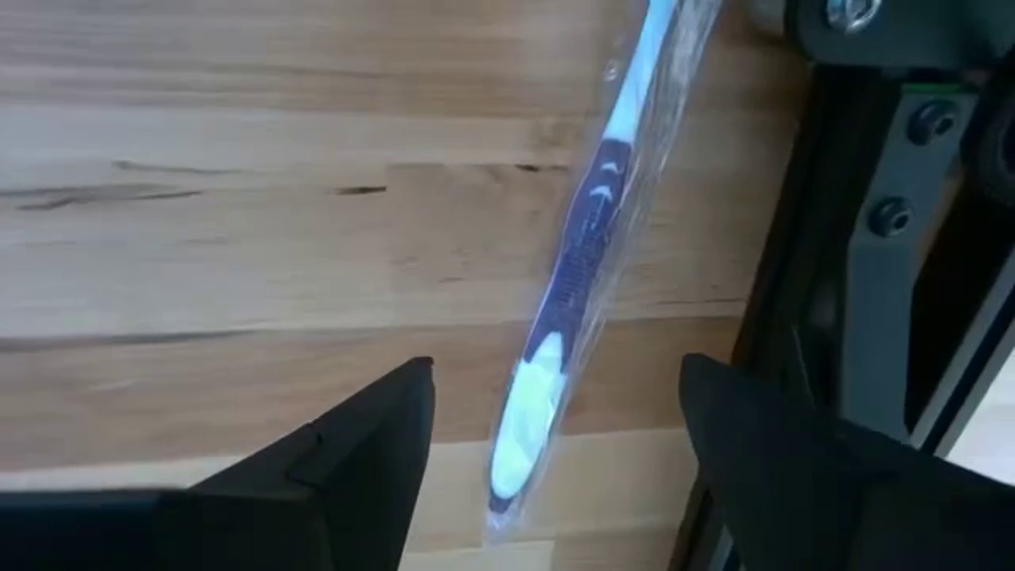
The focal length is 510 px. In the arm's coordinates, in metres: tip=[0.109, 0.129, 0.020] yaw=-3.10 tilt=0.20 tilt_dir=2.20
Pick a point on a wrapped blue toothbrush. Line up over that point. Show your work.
Wrapped blue toothbrush: at (579, 260)
Going straight down, the gripper lands at: (543, 288)
Offset right in the picture ≈ 0.010 m
Offset up in the picture ≈ 0.007 m
Picture right, in the arm's axes = (cos(yaw), sin(yaw)) = (cos(-3.10), sin(-3.10)) = (-0.999, -0.042)
Picture up, in the arm's axes = (-sin(yaw), cos(yaw)) = (0.042, -0.999)
Move = offset right · picture right + offset up · picture up = 0.010 · (-0.999, -0.042) + 0.007 · (0.042, -0.999) = (-0.010, -0.007) m
Target = tip + move = (0.109, 0.129) + (-0.010, -0.007) = (0.099, 0.122) m
Length of the move = √((-0.010)² + (-0.007)²) = 0.012 m
Already lined up (within 0.02 m)? 0.012 < 0.02, so yes
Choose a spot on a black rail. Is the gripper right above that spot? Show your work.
Black rail: at (888, 238)
Going straight down, the gripper lands at: (543, 288)
Offset right in the picture ≈ 0.073 m
Offset up in the picture ≈ 0.023 m
Picture right, in the arm's axes = (cos(yaw), sin(yaw)) = (cos(-3.10), sin(-3.10)) = (-0.999, -0.042)
Picture up, in the arm's axes = (-sin(yaw), cos(yaw)) = (0.042, -0.999)
Move = offset right · picture right + offset up · picture up = 0.073 · (-0.999, -0.042) + 0.023 · (0.042, -0.999) = (-0.072, -0.026) m
Target = tip + move = (0.109, 0.129) + (-0.072, -0.026) = (0.037, 0.103) m
Length of the move = √((-0.072)² + (-0.026)²) = 0.077 m
Lined up (within 0.02 m)? 0.077 ≥ 0.02, so no
